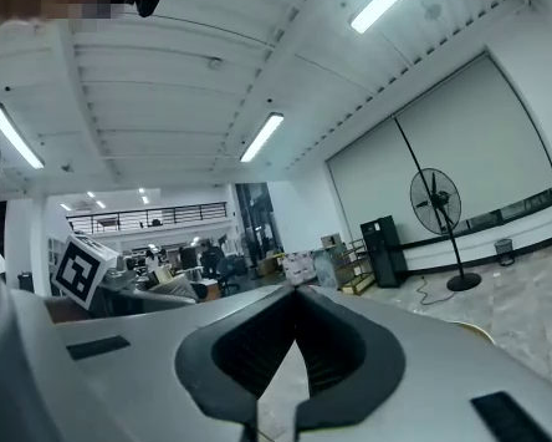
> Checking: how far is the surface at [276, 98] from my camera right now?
2.25 metres
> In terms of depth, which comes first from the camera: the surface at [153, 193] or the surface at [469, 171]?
The surface at [469, 171]
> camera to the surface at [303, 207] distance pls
4.72 metres
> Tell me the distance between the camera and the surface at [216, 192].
5.67 metres
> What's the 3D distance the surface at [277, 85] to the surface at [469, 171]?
2.89 metres
